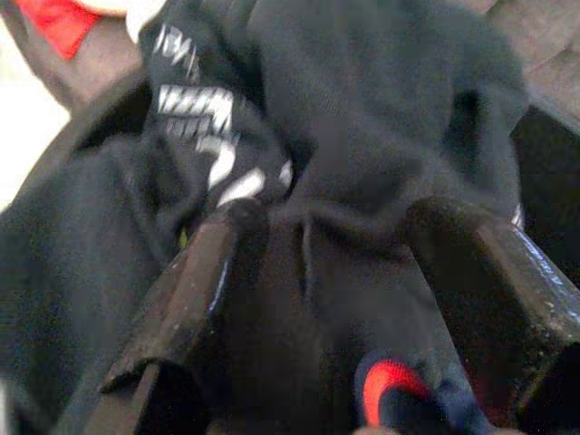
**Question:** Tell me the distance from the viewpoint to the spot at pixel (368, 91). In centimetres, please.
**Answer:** 13.2 cm

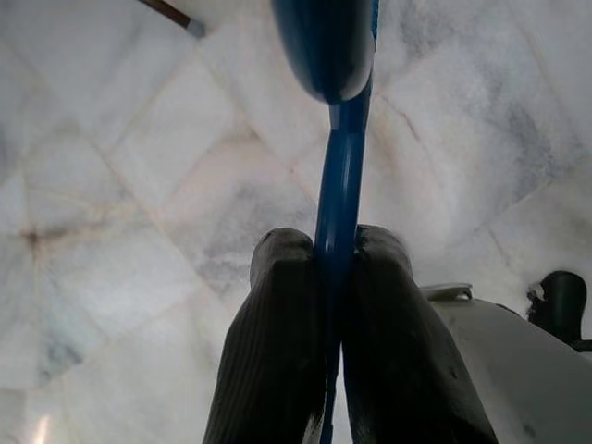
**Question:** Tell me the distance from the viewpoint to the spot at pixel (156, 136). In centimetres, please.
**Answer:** 71.4 cm

